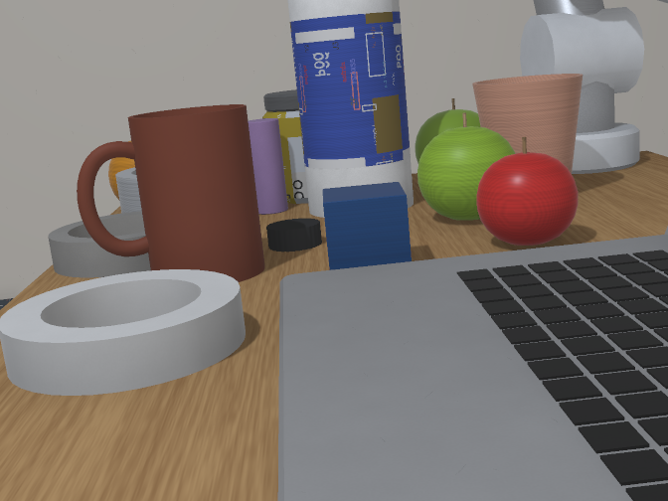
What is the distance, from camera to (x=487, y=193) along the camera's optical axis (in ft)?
1.72

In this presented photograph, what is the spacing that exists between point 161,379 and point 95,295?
0.316ft

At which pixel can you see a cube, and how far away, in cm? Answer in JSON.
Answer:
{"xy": [366, 225], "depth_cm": 49.2}

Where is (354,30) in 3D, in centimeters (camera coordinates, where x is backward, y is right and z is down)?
(-64.3, 1.5, -16.6)

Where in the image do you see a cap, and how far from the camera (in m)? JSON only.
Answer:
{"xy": [293, 235], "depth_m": 0.583}

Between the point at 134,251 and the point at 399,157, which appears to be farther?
the point at 399,157

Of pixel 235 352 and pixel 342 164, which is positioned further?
pixel 342 164

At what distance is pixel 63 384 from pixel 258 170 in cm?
37.6

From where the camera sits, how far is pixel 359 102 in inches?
25.81

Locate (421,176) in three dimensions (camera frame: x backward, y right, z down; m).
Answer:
(-0.616, 0.064, -0.053)

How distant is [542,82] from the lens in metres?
0.64

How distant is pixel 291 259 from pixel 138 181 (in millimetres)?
112

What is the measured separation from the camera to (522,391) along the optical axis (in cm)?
29.8

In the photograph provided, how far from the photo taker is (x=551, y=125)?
649 millimetres

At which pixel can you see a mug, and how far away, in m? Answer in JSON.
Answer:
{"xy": [186, 191], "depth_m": 0.500}

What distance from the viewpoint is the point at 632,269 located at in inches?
16.67

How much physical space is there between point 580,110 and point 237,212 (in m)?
0.40

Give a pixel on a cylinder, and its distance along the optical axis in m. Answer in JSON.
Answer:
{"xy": [268, 165], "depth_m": 0.716}

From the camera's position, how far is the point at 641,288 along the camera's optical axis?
0.40 meters

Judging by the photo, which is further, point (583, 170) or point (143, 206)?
point (583, 170)

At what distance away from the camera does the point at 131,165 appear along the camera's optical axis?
2.466 ft
